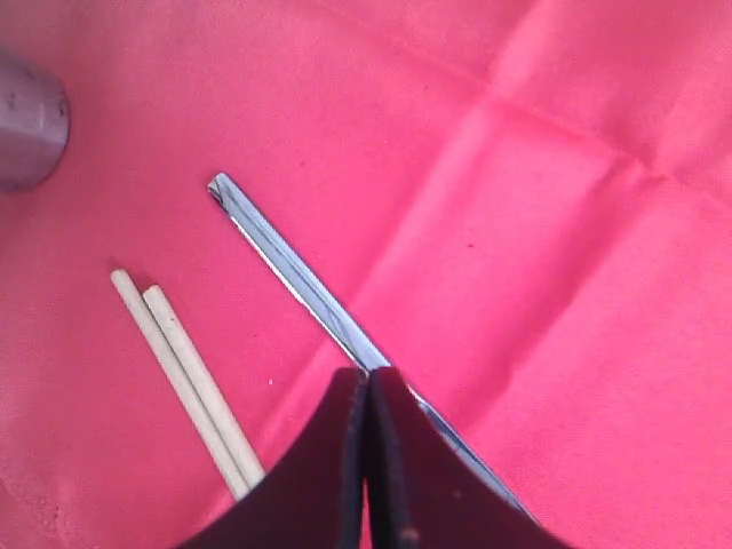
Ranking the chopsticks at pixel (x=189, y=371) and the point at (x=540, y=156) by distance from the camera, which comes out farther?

the chopsticks at pixel (x=189, y=371)

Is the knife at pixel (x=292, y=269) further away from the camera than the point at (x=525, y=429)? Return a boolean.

true

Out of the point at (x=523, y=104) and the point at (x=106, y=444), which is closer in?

the point at (x=523, y=104)

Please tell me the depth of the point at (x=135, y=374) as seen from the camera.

21.9 cm

